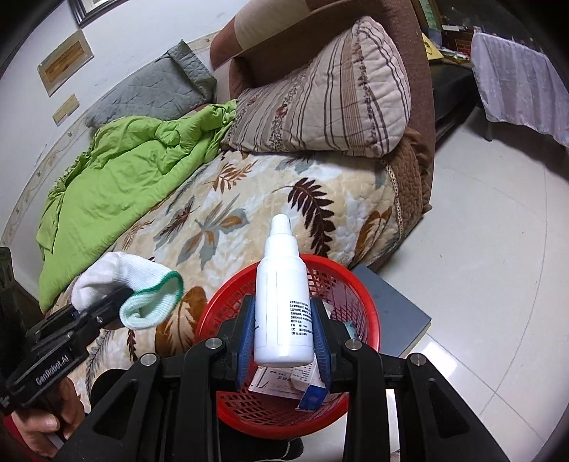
the white spray bottle at pixel (283, 320) grasp width ... 2.8 centimetres
